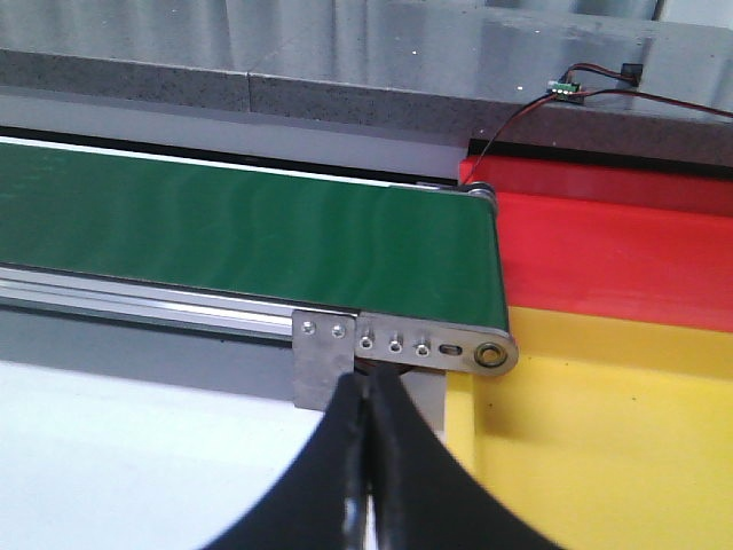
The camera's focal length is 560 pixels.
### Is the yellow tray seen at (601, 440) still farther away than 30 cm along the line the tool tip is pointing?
No

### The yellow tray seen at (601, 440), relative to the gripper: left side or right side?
It's right for the yellow tray seen at (601, 440).

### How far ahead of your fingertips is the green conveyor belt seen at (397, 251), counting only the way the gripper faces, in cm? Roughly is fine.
Estimated 22 cm.

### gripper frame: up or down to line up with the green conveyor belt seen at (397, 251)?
It's down.

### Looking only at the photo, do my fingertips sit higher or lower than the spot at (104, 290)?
The fingertips are lower in the photo.

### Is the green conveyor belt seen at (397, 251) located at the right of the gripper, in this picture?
Yes

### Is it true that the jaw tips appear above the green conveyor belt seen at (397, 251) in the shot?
No.

